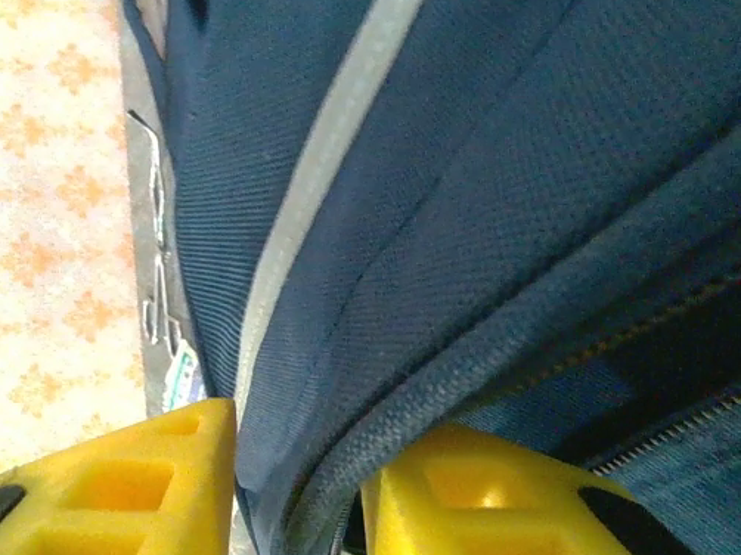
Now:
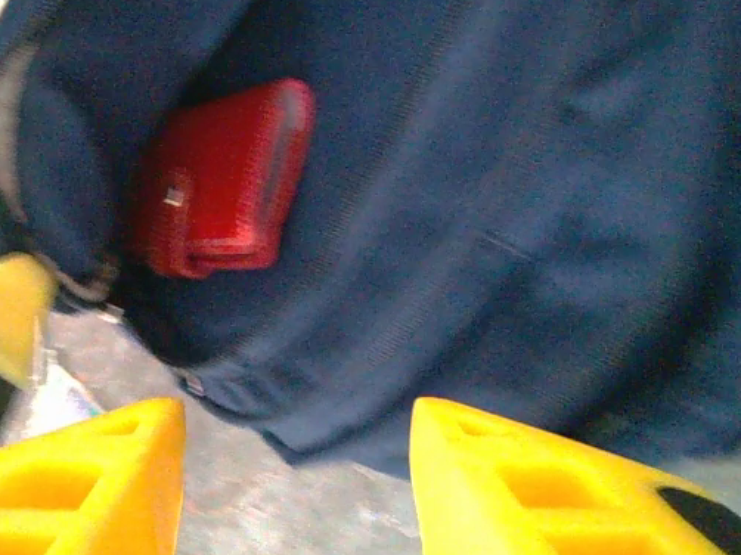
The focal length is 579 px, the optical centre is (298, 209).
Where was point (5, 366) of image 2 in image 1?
moved
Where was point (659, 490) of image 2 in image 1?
on the gripper
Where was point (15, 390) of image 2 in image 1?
moved
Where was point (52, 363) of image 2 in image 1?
[179, 332]
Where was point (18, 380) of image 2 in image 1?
moved
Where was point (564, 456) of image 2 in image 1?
on the gripper
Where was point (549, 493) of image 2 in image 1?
on the gripper
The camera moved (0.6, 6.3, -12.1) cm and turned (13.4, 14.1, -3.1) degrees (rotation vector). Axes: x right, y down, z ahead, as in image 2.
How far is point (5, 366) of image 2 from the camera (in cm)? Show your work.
Same point in image 1: it moved, so can't triangulate
Depth by eye ≈ 16.1 cm
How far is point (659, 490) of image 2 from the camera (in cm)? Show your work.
Same point in image 1: it moves with the camera, so can't triangulate
Depth by eye ≈ 6.3 cm
